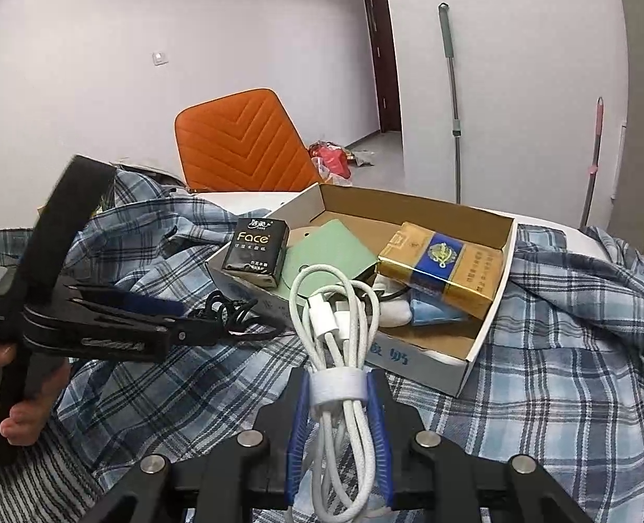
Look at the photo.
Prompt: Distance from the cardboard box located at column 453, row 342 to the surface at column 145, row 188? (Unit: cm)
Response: 40.1 cm.

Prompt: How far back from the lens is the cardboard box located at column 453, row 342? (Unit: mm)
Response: 217 mm.

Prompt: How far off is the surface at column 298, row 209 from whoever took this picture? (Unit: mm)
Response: 378 mm.

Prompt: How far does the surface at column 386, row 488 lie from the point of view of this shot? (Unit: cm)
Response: 6.3 cm.

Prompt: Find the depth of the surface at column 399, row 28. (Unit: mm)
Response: 1038 mm.

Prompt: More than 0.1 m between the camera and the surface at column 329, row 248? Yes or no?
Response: Yes.

